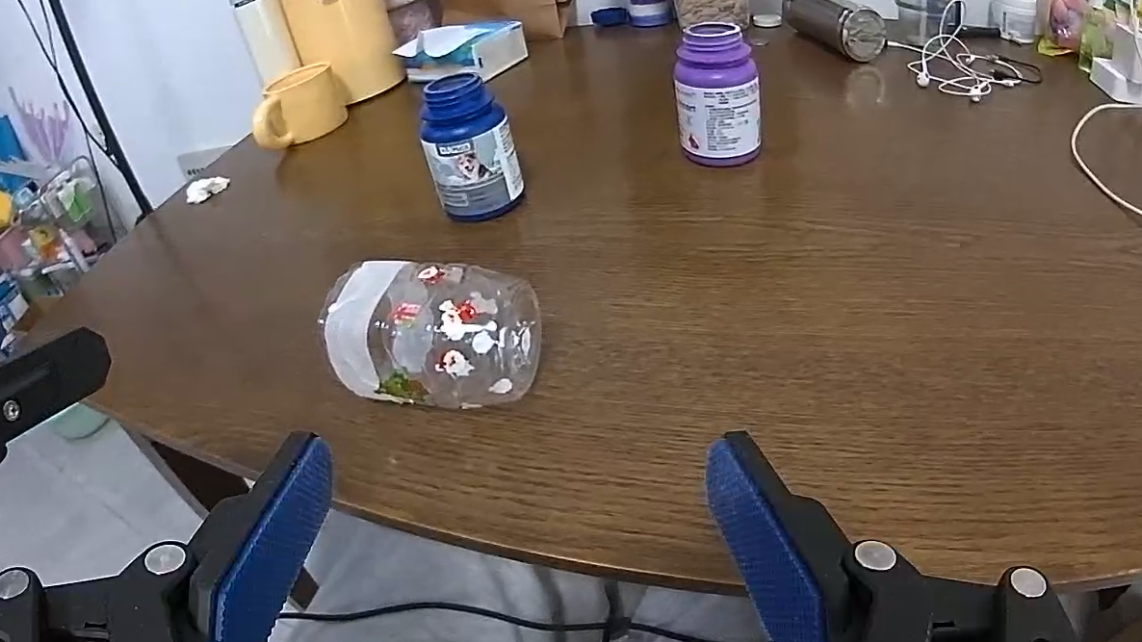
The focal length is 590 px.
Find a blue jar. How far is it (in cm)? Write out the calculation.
Location: (467, 138)
Endpoints: (450, 76), (486, 219)
Span in the image = √((486 − 450)² + (219 − 76)²) = 147 px
True span ≈ 10.4 cm
Depth = focal length × true span ÷ span in the image = 590 × 10.4 ÷ 147 = 41.7 cm
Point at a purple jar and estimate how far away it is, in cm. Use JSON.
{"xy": [713, 73], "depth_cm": 37.7}
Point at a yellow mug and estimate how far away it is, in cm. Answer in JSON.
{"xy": [300, 108], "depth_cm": 65.5}
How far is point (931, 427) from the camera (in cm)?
20.8
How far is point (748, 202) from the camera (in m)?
0.38
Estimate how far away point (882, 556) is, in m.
0.07
